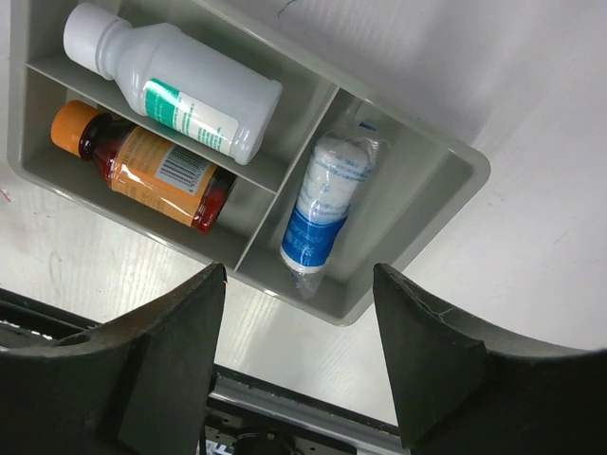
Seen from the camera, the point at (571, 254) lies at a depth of 24cm.
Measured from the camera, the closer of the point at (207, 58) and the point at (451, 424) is the point at (451, 424).
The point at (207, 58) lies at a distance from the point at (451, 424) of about 17cm.
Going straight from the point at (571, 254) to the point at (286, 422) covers 31cm.
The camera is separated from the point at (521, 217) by 23cm.
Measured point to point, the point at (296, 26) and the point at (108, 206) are 15cm apart.
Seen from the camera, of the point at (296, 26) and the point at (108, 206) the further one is the point at (108, 206).
